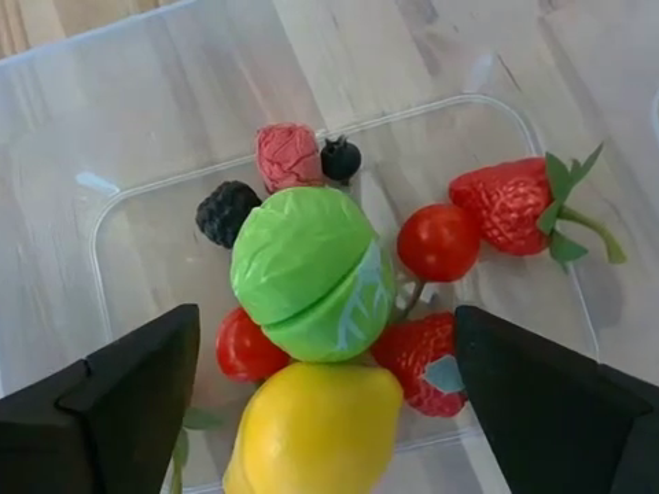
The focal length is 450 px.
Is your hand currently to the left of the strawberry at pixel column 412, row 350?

yep

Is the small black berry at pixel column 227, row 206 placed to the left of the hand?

yep

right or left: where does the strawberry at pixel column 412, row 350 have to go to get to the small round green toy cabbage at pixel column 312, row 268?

left

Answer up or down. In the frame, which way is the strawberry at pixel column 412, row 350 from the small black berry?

down

